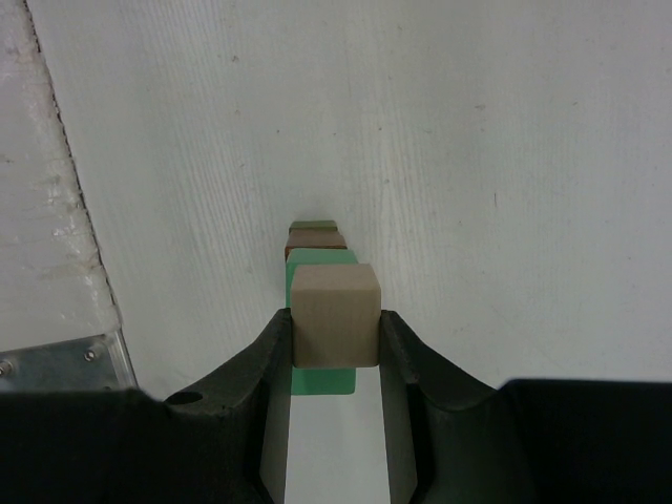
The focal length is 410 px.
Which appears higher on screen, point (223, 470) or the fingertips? the fingertips
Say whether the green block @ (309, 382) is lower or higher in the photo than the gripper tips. lower
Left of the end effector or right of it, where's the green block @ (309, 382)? left
